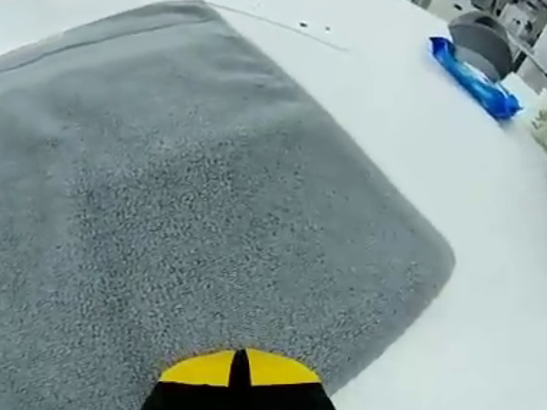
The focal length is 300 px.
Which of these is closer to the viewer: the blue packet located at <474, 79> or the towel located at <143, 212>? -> the towel
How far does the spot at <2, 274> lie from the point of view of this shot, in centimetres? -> about 10.2 cm
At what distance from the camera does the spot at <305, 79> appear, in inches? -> about 9.6 in
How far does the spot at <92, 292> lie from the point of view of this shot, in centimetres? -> about 11.2 cm
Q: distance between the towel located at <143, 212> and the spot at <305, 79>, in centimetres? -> about 17.7 cm
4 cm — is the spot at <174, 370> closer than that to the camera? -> no
